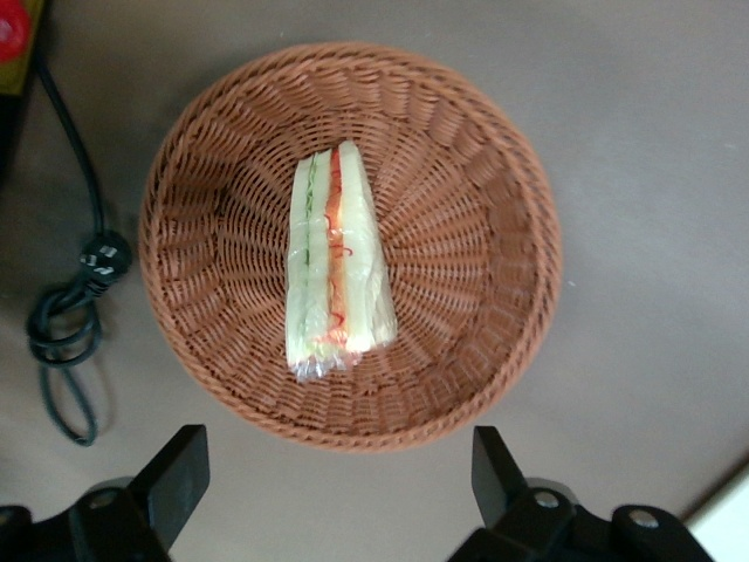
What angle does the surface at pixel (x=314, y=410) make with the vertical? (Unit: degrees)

30

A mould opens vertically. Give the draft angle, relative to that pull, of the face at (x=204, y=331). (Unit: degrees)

33

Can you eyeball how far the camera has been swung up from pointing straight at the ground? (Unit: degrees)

19

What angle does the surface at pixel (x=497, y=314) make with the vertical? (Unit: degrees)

32

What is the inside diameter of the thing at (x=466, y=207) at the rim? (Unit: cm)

27.2

